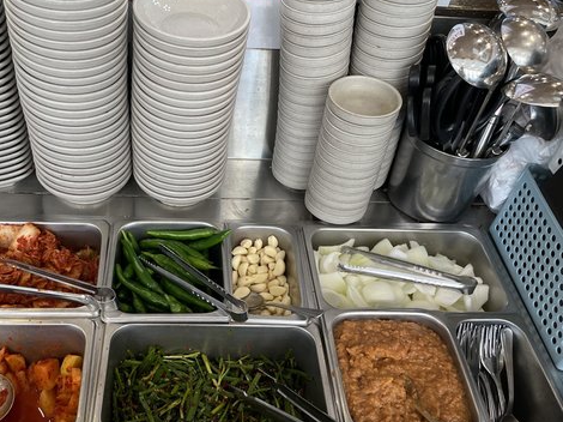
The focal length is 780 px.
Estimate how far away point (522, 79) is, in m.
1.004
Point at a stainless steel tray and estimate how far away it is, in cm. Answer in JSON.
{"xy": [215, 349], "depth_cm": 109.0}
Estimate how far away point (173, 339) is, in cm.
107.7
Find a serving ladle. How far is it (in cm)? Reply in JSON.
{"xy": [476, 65], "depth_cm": 100.9}
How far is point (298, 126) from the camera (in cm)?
115.0
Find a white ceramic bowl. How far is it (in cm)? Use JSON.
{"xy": [66, 35], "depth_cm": 94.6}
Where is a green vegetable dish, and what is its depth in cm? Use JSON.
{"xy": [198, 396], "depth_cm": 102.8}
